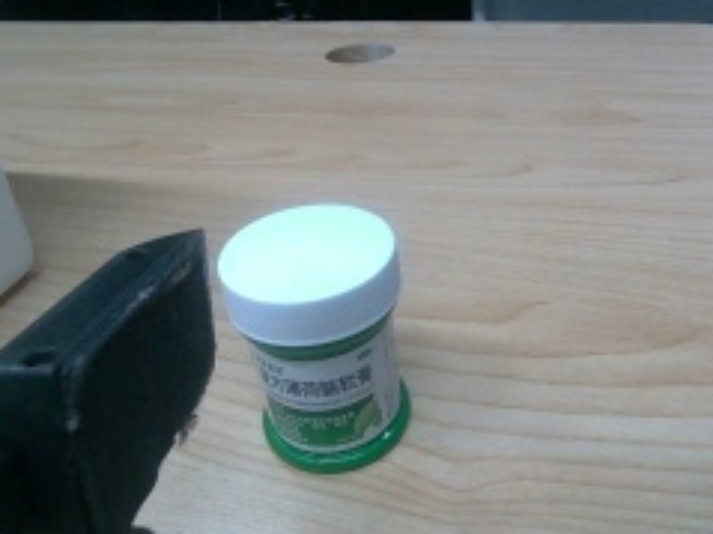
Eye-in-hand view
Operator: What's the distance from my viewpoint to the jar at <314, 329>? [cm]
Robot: 13.8
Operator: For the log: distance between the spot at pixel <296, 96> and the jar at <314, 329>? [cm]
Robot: 28.4
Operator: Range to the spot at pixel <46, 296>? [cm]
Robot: 24.4
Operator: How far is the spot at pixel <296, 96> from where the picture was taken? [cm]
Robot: 39.6
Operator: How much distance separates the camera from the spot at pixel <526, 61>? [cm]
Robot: 40.9
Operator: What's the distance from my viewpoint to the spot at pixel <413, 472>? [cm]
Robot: 16.1
